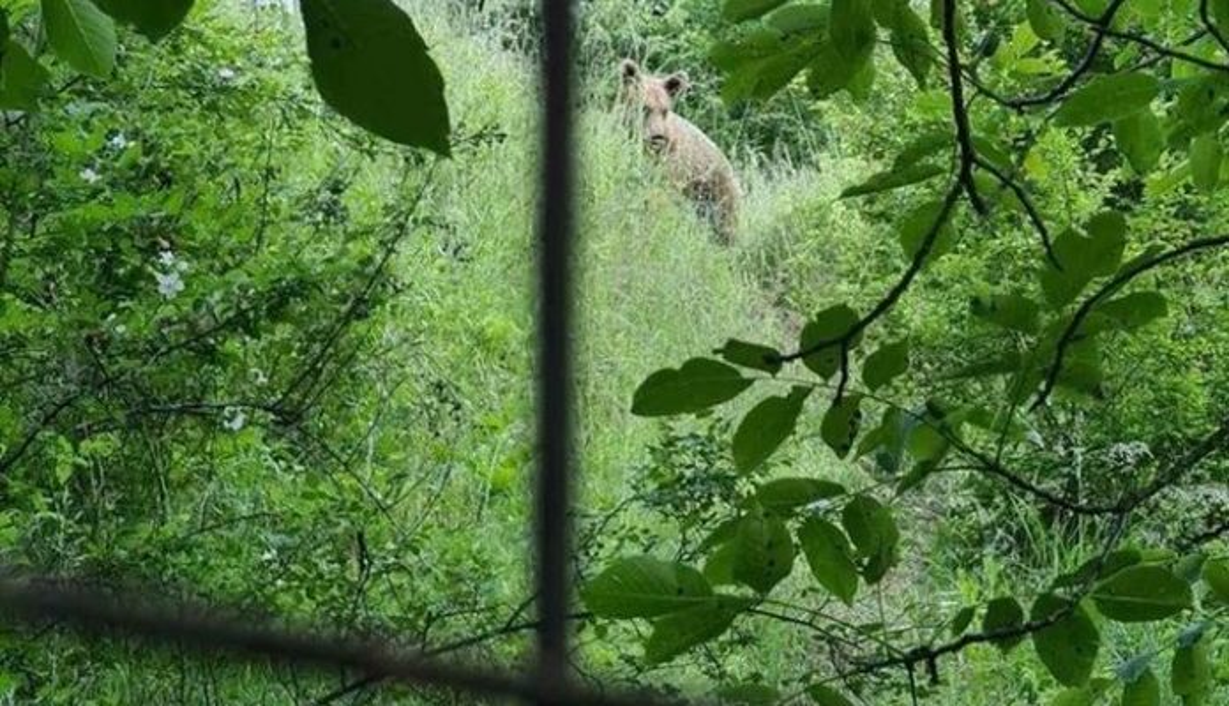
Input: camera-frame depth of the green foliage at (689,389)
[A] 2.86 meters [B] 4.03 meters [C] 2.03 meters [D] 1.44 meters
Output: C
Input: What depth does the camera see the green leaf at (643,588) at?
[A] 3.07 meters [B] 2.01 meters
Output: B
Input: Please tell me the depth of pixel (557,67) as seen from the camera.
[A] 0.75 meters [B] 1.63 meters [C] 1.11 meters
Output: B
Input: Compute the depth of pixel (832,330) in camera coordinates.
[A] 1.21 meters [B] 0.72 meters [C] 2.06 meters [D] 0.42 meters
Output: C
